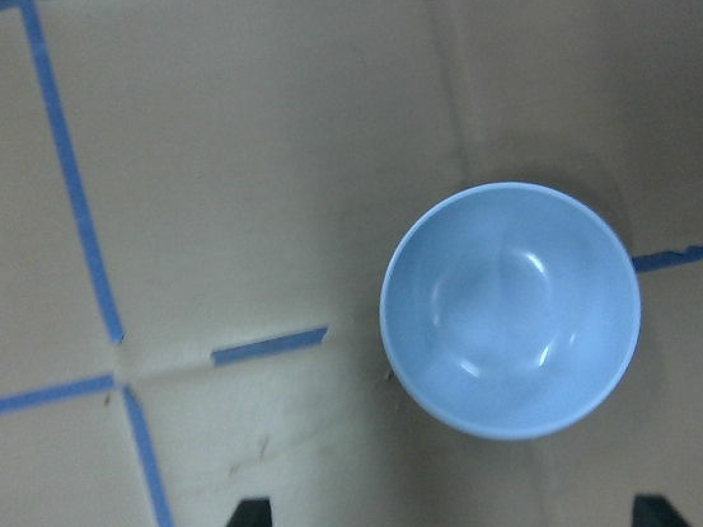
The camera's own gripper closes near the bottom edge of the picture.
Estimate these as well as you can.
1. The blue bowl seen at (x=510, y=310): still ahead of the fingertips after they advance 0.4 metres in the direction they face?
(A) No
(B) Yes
(A)
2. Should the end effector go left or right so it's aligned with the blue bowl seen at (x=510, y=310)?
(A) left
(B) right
(B)
